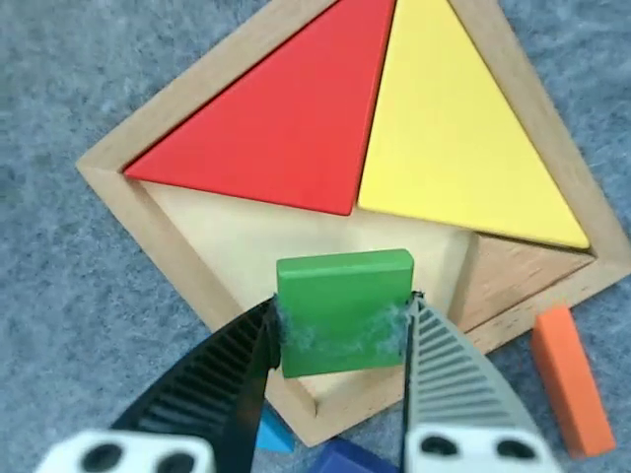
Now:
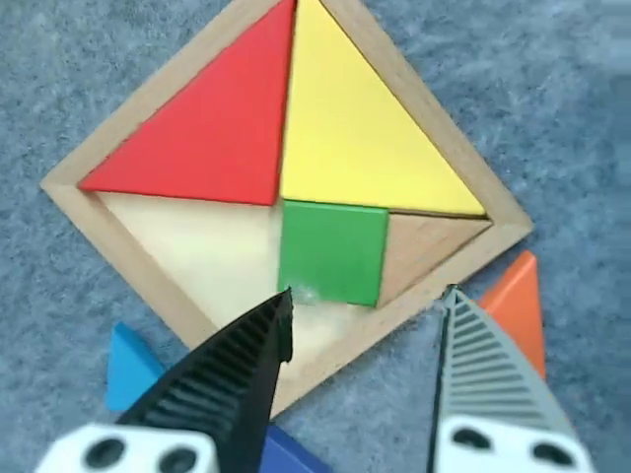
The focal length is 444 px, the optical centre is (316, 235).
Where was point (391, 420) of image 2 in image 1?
hidden
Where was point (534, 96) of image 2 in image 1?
out of view
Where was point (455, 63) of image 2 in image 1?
[609, 57]
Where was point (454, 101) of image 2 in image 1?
[606, 103]
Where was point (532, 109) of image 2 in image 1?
out of view
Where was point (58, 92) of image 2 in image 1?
[130, 87]
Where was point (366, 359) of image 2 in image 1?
hidden
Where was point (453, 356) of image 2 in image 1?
on the gripper
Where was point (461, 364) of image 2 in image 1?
on the gripper
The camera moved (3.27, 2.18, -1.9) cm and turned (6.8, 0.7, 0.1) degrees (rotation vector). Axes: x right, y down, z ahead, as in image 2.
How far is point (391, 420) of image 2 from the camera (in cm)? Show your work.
Match in image 1: hidden, so can't triangulate
Estimated depth ≈ 16.6 cm
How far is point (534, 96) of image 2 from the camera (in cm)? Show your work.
Match in image 1: out of view, so can't triangulate
Estimated depth ≈ 14.3 cm
